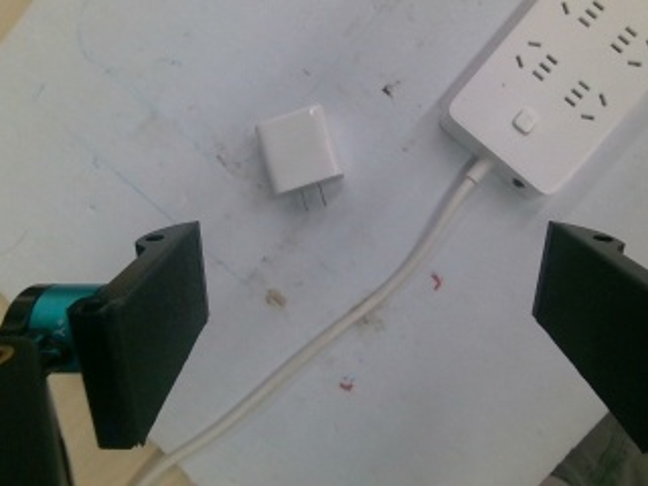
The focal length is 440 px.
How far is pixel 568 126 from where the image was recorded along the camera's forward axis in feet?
0.867

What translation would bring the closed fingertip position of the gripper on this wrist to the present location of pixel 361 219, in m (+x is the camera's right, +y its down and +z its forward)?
(0.014, -0.018, 0.193)

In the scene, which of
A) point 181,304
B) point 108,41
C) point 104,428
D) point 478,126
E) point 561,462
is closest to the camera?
point 104,428

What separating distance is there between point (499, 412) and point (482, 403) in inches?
0.48

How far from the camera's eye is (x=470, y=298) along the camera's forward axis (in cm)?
29.9

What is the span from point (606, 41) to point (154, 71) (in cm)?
29.8

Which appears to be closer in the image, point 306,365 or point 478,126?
point 478,126

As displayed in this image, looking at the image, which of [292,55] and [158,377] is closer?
[158,377]

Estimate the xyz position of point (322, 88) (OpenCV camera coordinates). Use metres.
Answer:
(-0.001, -0.108, 0.306)

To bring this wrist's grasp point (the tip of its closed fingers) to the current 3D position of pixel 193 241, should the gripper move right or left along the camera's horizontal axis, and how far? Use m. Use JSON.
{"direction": "left", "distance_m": 0.042}

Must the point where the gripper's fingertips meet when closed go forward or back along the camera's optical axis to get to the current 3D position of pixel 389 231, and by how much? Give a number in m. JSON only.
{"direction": "forward", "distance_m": 0.192}

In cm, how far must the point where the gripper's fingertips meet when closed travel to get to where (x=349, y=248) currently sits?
19.4

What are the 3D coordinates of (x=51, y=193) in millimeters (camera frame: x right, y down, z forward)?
(-200, -36, 324)

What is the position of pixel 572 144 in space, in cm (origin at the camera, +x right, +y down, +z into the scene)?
(15.1, -6.0, 26.4)

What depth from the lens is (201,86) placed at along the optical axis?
31.4cm

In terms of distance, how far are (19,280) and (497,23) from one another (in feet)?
1.273

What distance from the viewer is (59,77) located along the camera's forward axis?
12.72 inches

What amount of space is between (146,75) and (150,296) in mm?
287

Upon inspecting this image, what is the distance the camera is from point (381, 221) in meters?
0.304

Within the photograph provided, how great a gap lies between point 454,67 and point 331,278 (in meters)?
0.168

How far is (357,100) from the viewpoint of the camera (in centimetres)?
30.4

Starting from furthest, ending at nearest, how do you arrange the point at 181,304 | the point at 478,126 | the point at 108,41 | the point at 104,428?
the point at 108,41
the point at 478,126
the point at 181,304
the point at 104,428

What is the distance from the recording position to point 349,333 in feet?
1.004

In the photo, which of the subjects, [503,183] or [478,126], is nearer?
[478,126]

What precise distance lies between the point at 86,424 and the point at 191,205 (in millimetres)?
179

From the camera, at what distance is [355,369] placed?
0.306 meters

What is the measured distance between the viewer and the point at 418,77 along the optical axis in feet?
0.986
